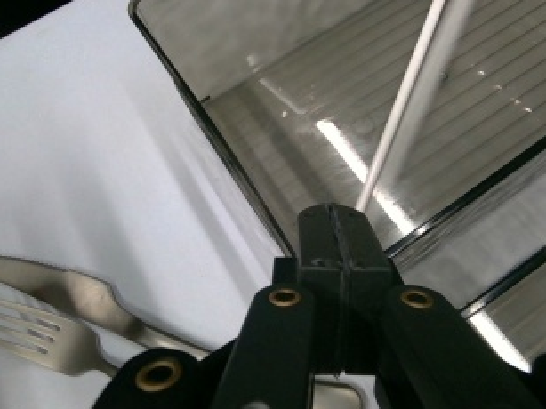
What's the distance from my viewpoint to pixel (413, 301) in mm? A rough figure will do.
71
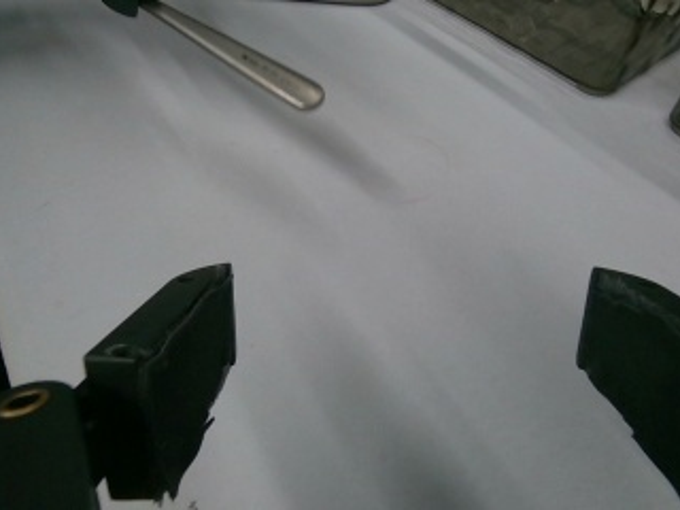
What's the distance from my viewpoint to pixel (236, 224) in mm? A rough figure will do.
193
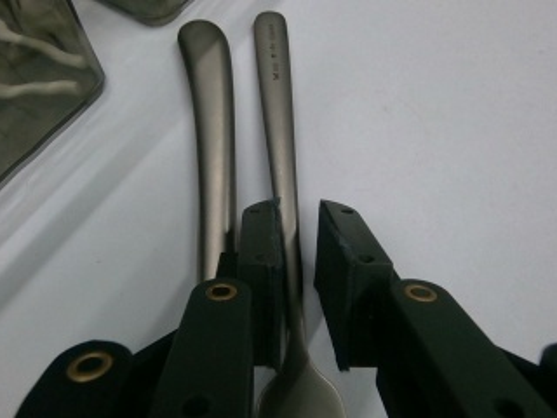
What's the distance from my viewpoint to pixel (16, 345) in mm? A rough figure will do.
100
